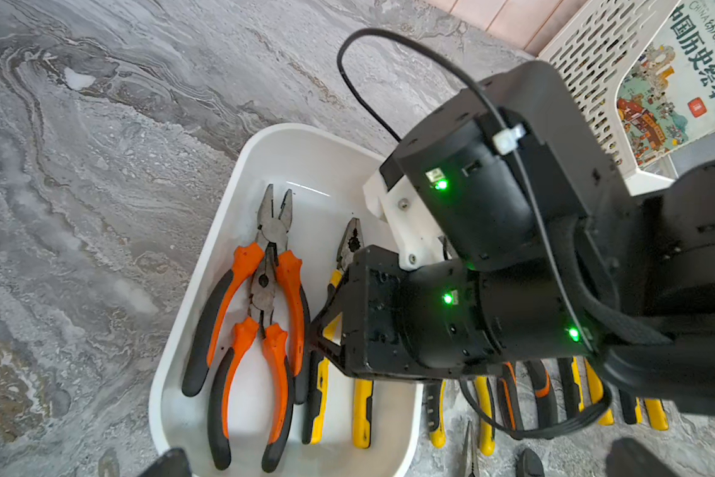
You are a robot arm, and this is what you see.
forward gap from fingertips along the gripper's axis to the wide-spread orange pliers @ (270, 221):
0.261 m
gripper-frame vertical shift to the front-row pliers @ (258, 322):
down 0.120 m
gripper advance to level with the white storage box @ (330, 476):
0.126 m
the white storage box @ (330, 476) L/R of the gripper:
left
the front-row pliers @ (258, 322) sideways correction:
left 0.107 m
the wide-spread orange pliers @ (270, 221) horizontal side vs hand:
left
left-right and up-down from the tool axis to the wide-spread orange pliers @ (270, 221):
left 0.111 m and down 0.078 m
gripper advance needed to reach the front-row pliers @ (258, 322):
0.189 m
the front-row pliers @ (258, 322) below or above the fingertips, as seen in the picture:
above
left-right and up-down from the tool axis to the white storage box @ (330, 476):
left 0.050 m and down 0.195 m
